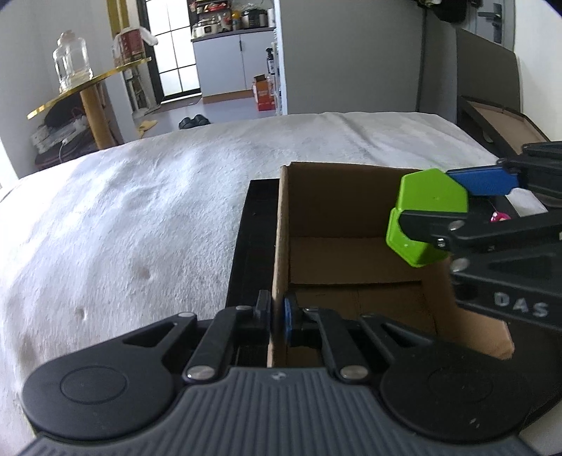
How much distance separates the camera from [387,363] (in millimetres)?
64

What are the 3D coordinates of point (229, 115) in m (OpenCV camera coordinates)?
(-0.399, -1.006, 2.054)

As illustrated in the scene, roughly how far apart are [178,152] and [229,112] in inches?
70.73

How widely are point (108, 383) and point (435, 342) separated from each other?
9.3cm

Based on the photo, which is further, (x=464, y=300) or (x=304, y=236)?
(x=304, y=236)

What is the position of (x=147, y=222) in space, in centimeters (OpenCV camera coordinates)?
(-19.0, -1.4, 35.3)

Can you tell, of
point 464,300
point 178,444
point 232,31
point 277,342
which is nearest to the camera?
point 178,444

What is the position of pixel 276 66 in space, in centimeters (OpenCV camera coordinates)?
(0.4, -108.4, 145.3)

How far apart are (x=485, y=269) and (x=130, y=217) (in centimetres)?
43.1

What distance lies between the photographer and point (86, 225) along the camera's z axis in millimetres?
371

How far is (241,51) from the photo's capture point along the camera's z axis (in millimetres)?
2076

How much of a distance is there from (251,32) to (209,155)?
226.9cm

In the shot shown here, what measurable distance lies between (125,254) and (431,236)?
0.34 m

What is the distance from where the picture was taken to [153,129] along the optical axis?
2.06 m

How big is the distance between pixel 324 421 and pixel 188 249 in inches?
11.22

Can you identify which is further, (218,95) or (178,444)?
(218,95)

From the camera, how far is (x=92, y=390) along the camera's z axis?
0.04m

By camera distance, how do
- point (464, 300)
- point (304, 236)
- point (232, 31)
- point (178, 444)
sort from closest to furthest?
point (178, 444)
point (464, 300)
point (304, 236)
point (232, 31)

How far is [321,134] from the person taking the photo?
54.6 cm

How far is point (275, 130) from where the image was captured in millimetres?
582

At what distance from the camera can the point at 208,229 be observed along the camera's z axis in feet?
1.08

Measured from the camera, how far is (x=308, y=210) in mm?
256
